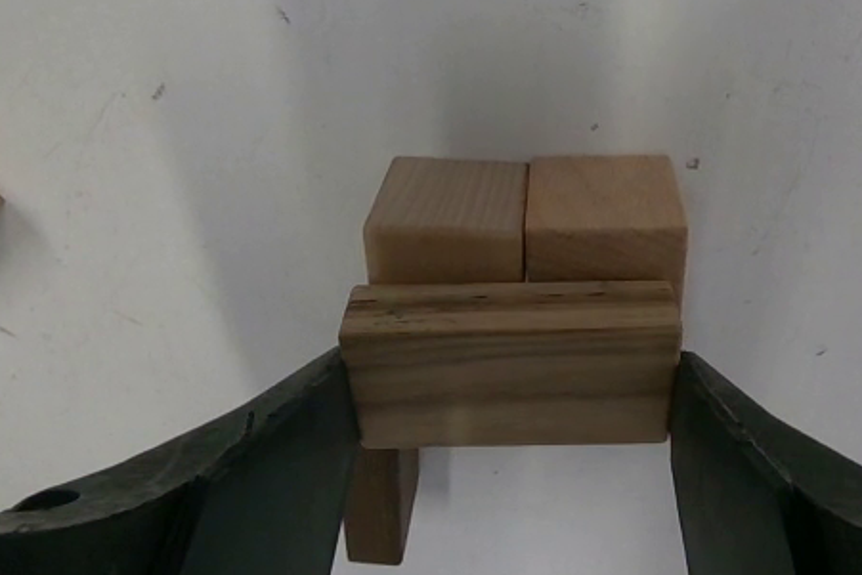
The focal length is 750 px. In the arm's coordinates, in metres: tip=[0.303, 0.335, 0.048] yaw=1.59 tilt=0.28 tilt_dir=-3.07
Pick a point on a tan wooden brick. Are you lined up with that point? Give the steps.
Tan wooden brick: at (511, 367)
Spot straight below the gripper: (514, 364)
Error right in the picture ≈ 0.000 m
Error up in the picture ≈ 0.011 m
Picture right, in the arm's axes = (cos(yaw), sin(yaw)) = (cos(1.59), sin(1.59)) = (-0.019, 1.000)
Picture up, in the arm's axes = (-sin(yaw), cos(yaw)) = (-1.000, -0.019)
Move = error right × picture right + error up × picture up = 0.000 × (-0.019, 1.000) + 0.011 × (-1.000, -0.019) = (-0.011, 0.000) m
New position = tip + move = (0.303, 0.335) + (-0.011, 0.000) = (0.292, 0.335) m
Length of the move = √((-0.011)² + 0.000²) = 0.011 m
Lined up (within 0.02 m)? 0.011 < 0.02, so yes
